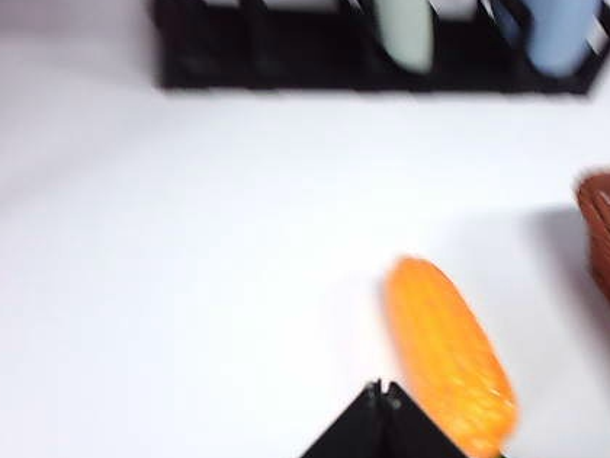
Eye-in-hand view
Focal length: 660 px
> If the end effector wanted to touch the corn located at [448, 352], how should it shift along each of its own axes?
Right: 3.5 cm / down: 9.1 cm / forward: 19.7 cm
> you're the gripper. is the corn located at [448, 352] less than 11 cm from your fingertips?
No
